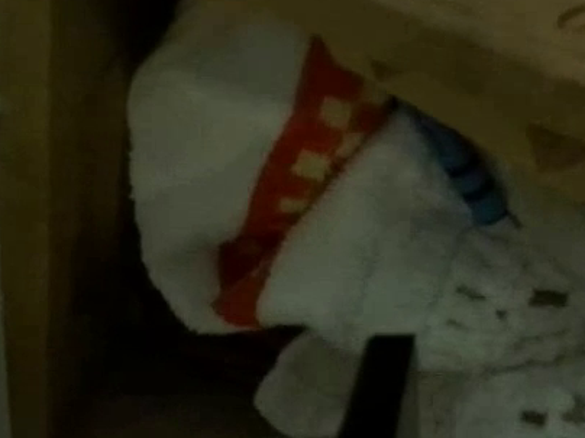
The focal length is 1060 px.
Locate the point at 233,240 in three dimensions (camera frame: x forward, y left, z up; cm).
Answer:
(24.8, 1.2, -0.5)

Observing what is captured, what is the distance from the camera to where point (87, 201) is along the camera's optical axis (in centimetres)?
24.0

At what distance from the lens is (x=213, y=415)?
314 mm

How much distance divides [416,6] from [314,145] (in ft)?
0.22

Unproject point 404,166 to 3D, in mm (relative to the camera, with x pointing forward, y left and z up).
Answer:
(225, -24, 11)

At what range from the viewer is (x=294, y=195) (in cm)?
23.0

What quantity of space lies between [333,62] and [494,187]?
4.3 centimetres

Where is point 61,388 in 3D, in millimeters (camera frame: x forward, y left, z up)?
(281, 56, -42)

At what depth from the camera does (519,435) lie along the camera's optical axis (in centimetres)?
20.9

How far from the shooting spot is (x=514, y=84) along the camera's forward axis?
0.16 metres

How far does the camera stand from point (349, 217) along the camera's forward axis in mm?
226

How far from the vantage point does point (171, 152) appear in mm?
236

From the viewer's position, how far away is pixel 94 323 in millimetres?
287

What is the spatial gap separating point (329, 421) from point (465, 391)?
0.08 m

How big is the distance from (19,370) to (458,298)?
10.7 centimetres

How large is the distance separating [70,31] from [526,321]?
107mm

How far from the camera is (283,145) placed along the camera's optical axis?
0.23 meters
